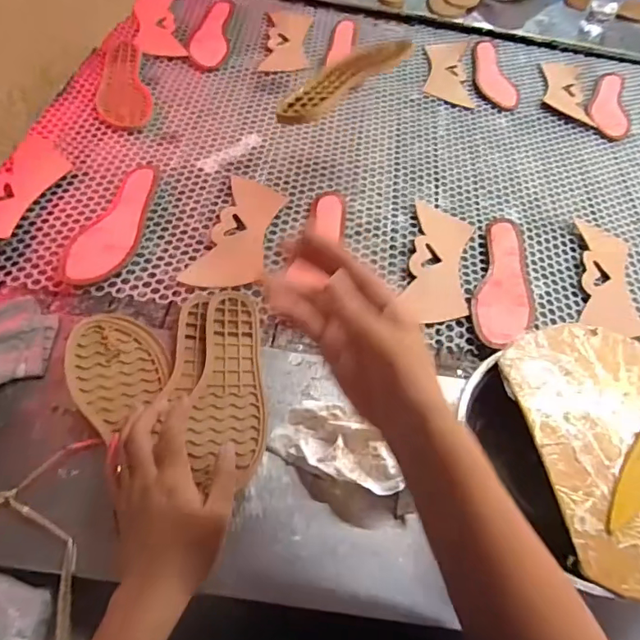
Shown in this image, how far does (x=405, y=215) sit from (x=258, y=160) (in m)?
0.239

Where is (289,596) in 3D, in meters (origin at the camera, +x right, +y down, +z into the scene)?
(-0.026, 0.232, 0.414)

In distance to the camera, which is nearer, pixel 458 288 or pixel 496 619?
pixel 496 619

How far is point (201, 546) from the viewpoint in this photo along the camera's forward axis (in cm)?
35.9

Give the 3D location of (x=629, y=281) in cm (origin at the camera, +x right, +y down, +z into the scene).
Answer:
(43.9, -5.6, 67.4)

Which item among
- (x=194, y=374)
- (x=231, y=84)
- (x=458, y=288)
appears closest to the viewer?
(x=194, y=374)

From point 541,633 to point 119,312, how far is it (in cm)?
49.9

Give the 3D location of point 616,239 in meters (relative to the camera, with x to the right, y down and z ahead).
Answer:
(0.442, -0.121, 0.706)

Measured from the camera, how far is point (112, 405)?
1.502 feet

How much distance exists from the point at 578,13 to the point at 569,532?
111.8 cm

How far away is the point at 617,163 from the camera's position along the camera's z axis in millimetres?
810

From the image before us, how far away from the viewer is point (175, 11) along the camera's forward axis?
893 millimetres

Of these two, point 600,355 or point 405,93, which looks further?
point 405,93

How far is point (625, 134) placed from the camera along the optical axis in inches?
33.45

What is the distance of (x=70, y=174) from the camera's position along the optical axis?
2.199 feet

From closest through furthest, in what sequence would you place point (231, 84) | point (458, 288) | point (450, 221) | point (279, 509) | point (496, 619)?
point (496, 619)
point (279, 509)
point (458, 288)
point (450, 221)
point (231, 84)

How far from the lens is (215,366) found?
1.605 ft

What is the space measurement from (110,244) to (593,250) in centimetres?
65.6

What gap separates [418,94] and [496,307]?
467 mm

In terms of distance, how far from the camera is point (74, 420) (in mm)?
468

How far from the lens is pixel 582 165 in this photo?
0.798 meters

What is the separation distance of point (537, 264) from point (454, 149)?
0.821ft
